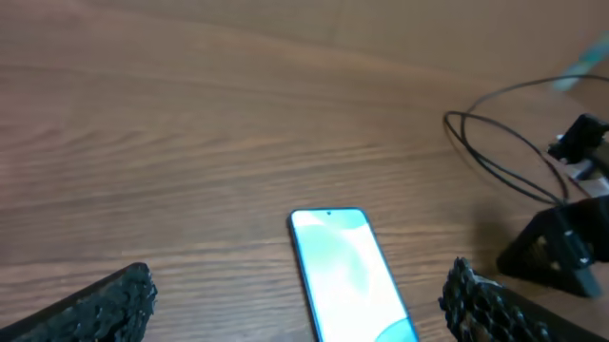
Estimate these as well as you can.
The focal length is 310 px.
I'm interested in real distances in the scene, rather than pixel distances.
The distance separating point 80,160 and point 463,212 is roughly 38.2 cm.
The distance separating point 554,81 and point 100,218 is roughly 103.8 cm.
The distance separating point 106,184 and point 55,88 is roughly 13.2 cm.
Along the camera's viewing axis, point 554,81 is 81.1 cm out.
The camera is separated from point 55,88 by 29.1 cm.
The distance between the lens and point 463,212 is 35.3 cm.
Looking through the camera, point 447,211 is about 34.5 cm away.
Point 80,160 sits 24.7 cm from the camera.
